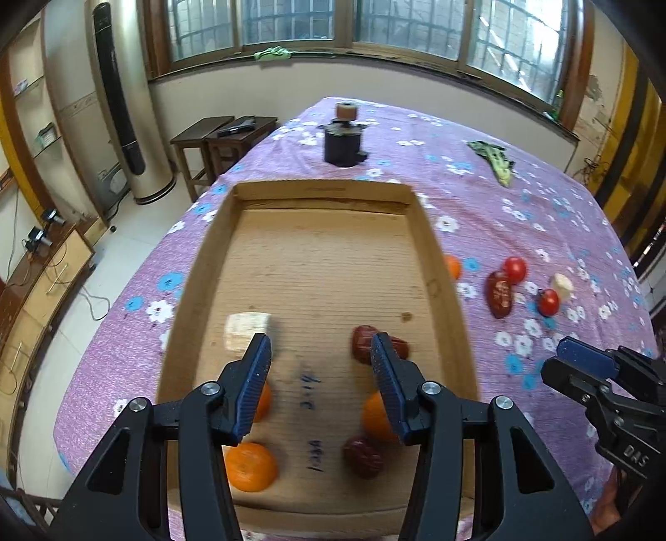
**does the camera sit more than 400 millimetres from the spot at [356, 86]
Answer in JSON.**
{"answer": true}

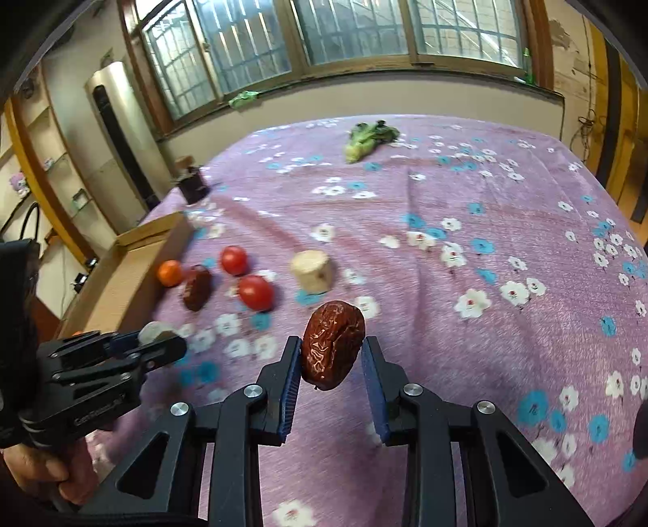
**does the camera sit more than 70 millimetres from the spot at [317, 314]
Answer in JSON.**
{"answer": true}

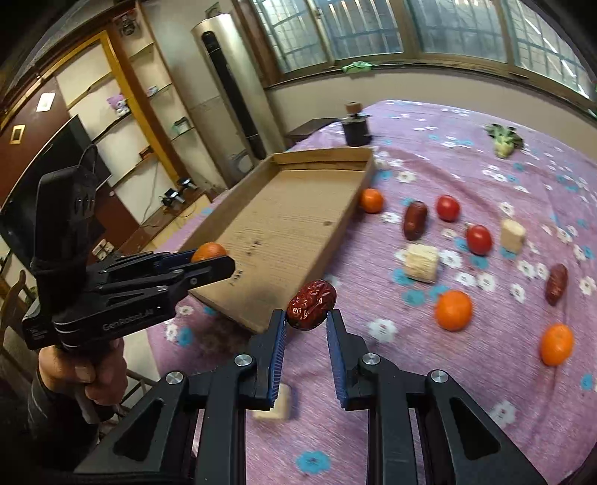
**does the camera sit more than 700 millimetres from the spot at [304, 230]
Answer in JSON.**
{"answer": false}

